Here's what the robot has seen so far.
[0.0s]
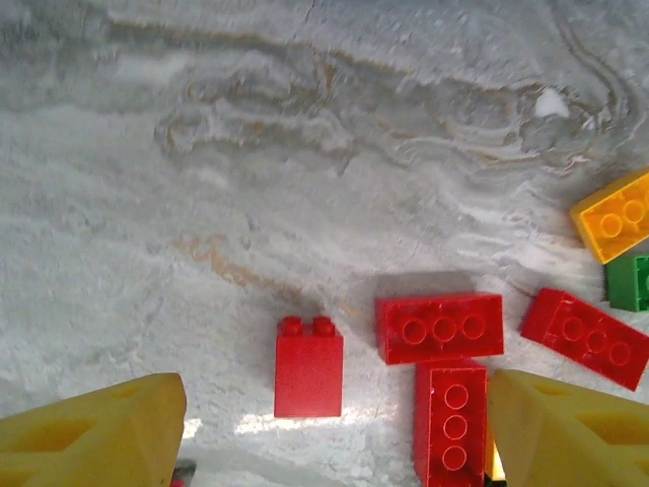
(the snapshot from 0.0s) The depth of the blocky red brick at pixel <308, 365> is 18.6 cm.
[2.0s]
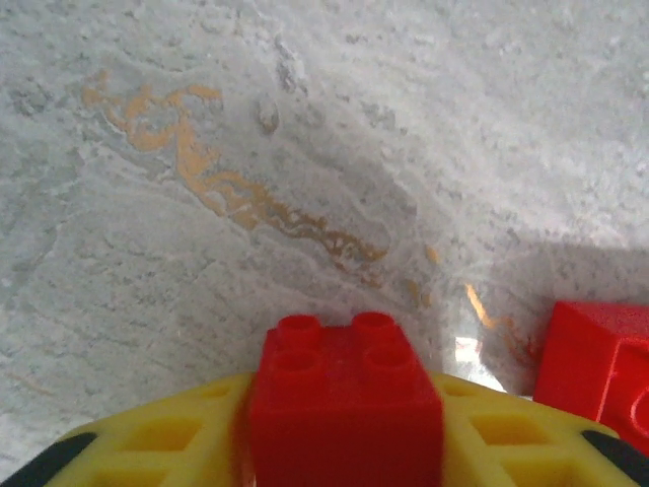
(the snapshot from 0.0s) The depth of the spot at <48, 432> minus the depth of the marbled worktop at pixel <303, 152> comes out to -14.7 cm.
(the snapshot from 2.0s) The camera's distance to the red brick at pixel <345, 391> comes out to 6.8 cm.
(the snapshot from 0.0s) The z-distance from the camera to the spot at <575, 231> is 23.7 cm.
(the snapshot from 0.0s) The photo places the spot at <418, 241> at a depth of 22.5 cm.
